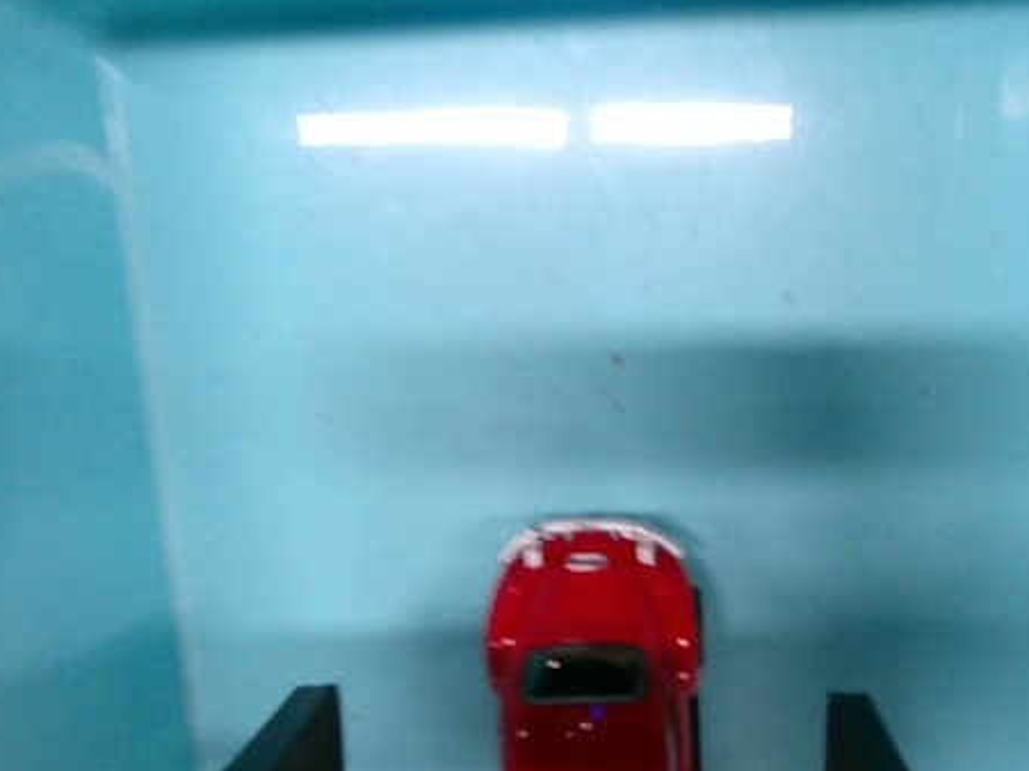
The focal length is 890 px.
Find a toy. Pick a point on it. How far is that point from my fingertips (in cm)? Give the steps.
Where the fingertips would meet: at (591, 719), depth ≈ 16.4 cm
Toy: at (594, 644), depth ≈ 16.9 cm
Ahead = object depth - fingertip depth = 16.9 - 16.4 = 0.5 cm
Right of the fingertips ≈ 0.0 cm
Down from the fingertips ≈ -1.3 cm
Distance = √(ahead² + right² + down²) = √(0.5² + 0.0² + (-1.3)²) = 1.4 cm
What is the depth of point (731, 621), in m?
0.204
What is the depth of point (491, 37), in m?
0.183
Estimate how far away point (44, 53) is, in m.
0.170
